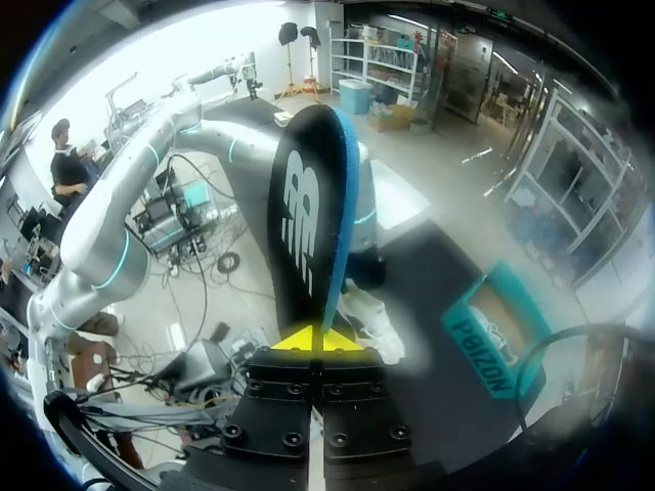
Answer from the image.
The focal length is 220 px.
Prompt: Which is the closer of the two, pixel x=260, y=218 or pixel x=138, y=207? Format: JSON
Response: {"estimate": "pixel x=260, y=218"}

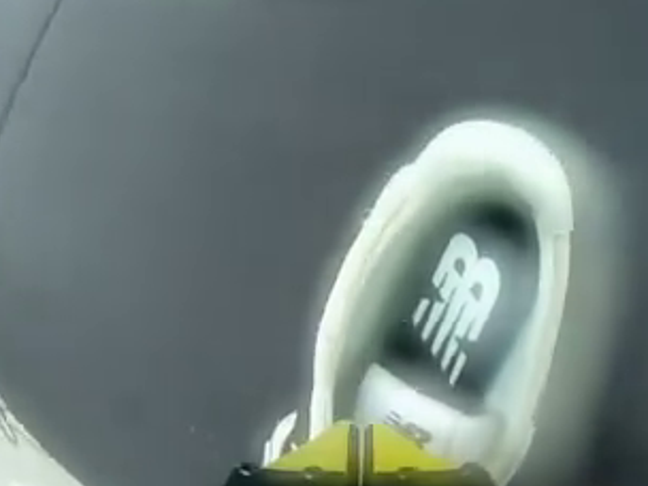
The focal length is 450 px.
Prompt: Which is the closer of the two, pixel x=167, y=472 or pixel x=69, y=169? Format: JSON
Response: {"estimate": "pixel x=167, y=472"}

